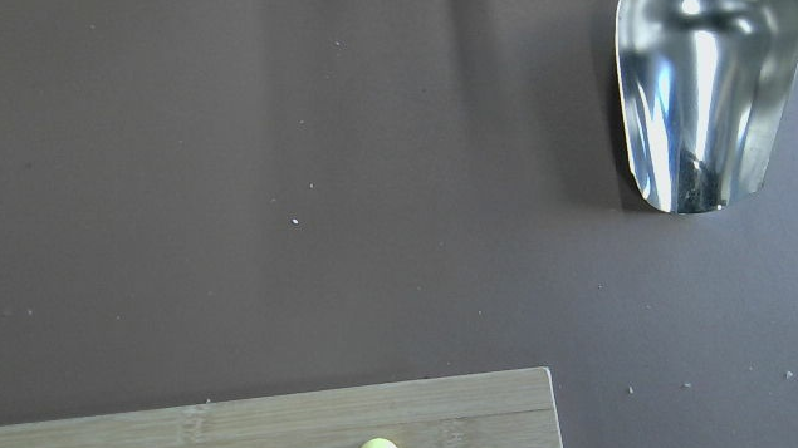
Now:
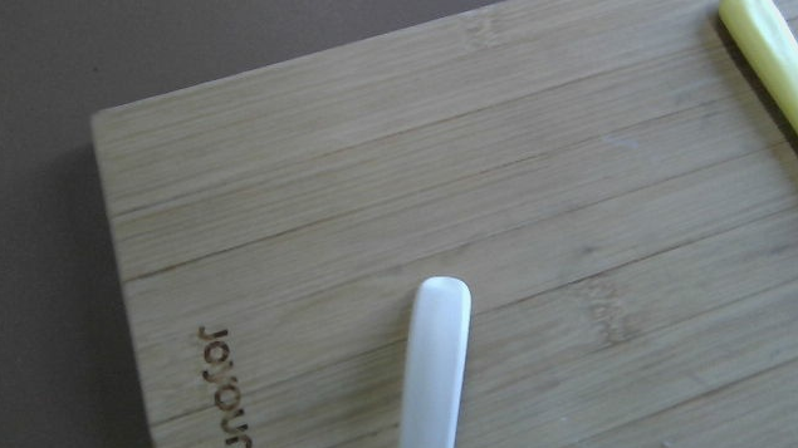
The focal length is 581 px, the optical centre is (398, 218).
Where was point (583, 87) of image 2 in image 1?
out of view
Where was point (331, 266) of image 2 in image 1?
out of view
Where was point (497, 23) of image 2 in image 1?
[206, 423]
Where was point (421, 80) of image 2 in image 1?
out of view
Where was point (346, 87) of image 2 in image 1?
out of view
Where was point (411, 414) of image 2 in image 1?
out of view
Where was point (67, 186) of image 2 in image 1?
out of view
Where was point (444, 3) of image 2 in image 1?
[200, 373]
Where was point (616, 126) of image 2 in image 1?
out of view
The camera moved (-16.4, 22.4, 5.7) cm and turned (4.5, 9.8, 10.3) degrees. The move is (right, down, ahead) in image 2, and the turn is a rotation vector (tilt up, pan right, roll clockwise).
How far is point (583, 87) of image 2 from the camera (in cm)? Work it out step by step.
Same point in image 1: out of view, so can't triangulate
Depth by eye ≈ 20.9 cm
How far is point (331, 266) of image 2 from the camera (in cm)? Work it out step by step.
Same point in image 1: out of view, so can't triangulate
Depth by eye ≈ 18.6 cm
